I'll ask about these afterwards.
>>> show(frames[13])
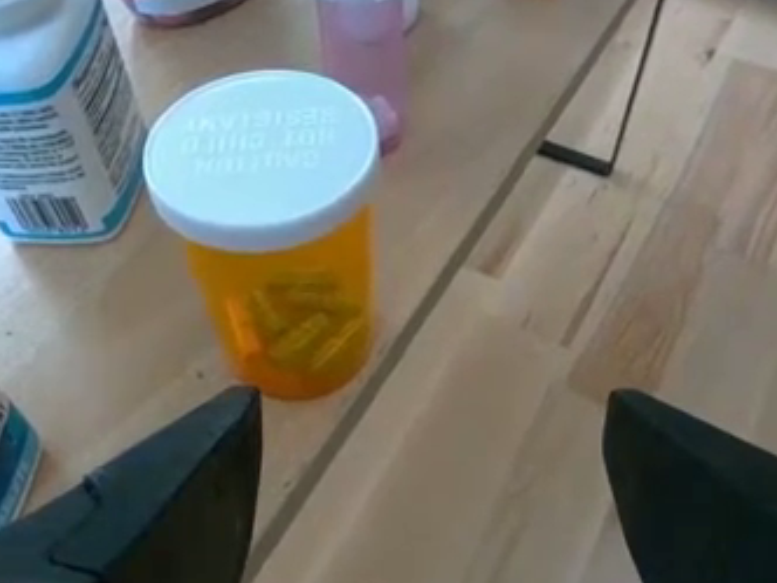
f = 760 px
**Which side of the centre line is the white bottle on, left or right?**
left

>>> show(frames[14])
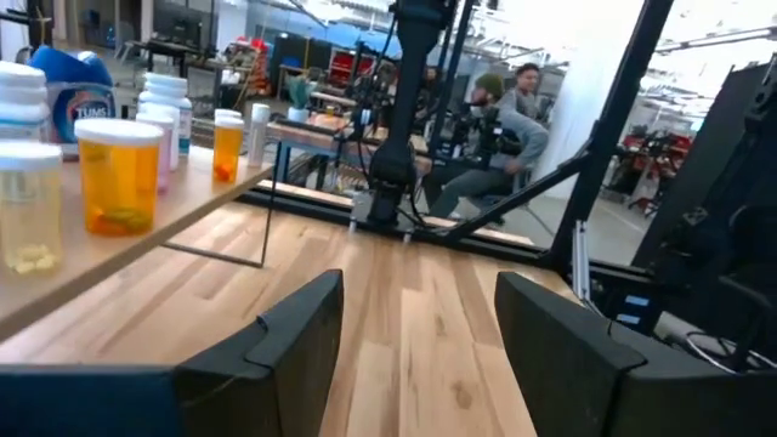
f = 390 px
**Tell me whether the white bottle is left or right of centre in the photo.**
left

